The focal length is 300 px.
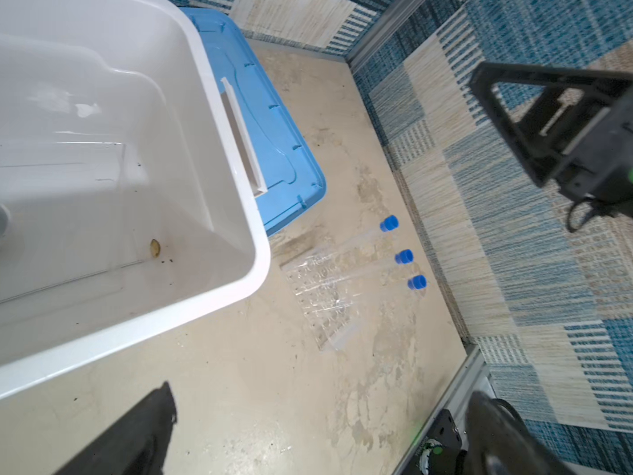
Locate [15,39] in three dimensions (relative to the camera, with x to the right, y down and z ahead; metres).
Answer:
(-0.224, -0.137, 0.223)

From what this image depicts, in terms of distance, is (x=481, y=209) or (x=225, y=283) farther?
(x=481, y=209)

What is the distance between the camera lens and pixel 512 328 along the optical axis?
65.5cm

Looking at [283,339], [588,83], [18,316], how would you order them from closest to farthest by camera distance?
[588,83]
[18,316]
[283,339]

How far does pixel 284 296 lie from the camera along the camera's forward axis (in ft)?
1.425

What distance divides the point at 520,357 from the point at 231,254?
707mm

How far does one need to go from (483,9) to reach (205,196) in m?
0.622

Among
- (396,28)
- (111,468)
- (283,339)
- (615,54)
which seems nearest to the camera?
(111,468)

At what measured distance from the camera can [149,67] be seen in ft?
0.887

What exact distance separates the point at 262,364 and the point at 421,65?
653 millimetres

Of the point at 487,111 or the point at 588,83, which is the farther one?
the point at 487,111

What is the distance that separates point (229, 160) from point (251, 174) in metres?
0.022

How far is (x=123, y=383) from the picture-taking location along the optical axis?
0.297 metres

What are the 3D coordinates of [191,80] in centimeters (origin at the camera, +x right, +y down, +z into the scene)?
(-10.2, -12.0, 24.5)

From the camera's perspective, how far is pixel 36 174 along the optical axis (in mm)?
297

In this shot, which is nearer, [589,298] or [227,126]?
[227,126]

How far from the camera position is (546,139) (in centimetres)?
18.3

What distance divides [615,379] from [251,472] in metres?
0.660

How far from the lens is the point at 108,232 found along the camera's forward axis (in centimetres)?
32.0

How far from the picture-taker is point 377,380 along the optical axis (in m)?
0.498

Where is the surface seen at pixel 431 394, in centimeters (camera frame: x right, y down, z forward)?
(21.9, 28.1, 57.1)

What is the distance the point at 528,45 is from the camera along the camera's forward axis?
0.520 m

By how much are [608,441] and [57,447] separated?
883mm
